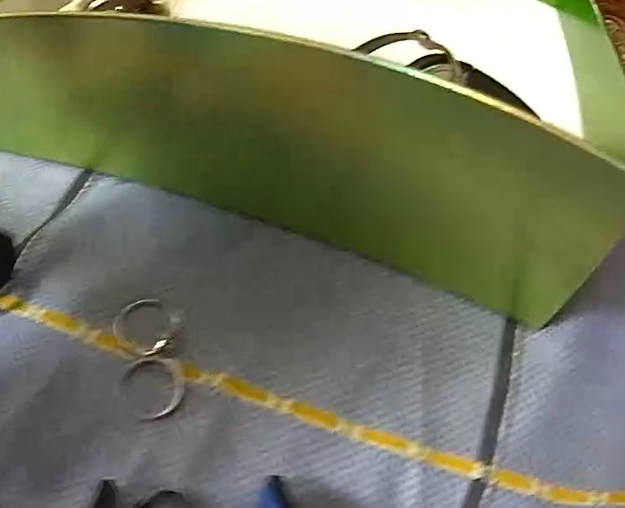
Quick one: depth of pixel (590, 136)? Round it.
Approximately 16 centimeters.
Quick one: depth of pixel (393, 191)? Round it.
Approximately 14 centimeters.
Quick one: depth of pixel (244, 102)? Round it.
Approximately 13 centimeters.
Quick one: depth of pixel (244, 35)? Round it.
Approximately 12 centimeters.
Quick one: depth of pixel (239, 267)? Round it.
Approximately 16 centimeters.
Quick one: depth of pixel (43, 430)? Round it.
Approximately 12 centimeters.
